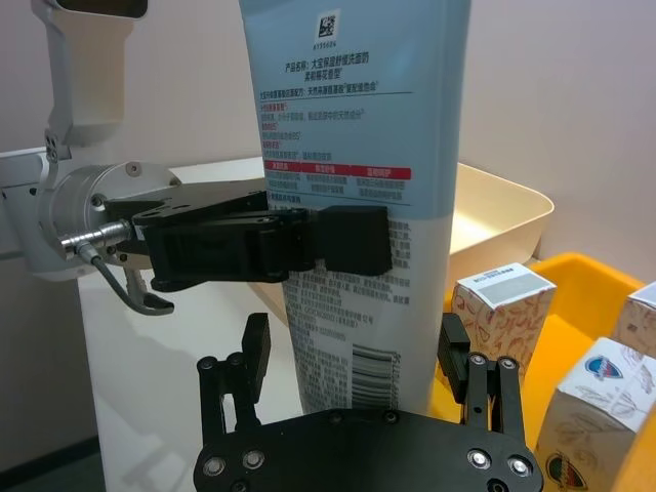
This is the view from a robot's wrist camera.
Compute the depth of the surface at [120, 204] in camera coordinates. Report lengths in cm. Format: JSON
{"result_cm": 18.0}
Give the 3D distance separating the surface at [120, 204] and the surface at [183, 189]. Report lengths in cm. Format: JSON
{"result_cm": 2.9}
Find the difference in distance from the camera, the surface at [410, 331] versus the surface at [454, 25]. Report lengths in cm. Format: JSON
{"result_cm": 3.0}
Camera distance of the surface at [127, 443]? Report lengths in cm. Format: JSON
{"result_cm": 26.4}
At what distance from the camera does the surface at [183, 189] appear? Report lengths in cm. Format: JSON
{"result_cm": 18.4}
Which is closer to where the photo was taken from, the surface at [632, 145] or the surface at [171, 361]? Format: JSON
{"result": "surface at [171, 361]"}
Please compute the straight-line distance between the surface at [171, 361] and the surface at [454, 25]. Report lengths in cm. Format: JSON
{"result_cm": 32.3}
